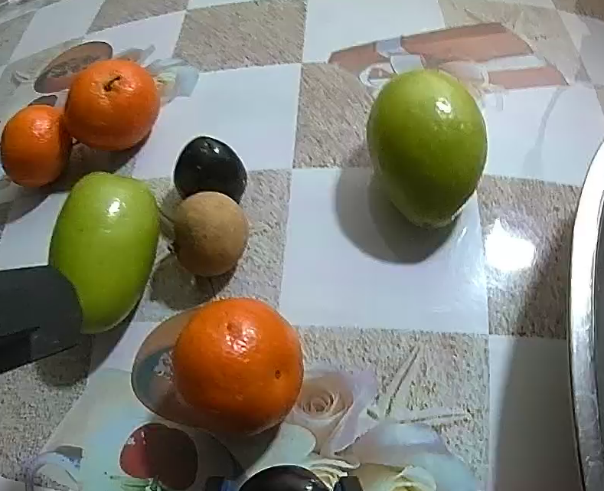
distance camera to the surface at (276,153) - 7.1 in
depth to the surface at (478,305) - 5.5 in
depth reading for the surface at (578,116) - 6.8 in
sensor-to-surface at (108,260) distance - 5.3 in
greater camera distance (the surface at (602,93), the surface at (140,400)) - the surface at (602,93)
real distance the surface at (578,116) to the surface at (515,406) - 5.1 in
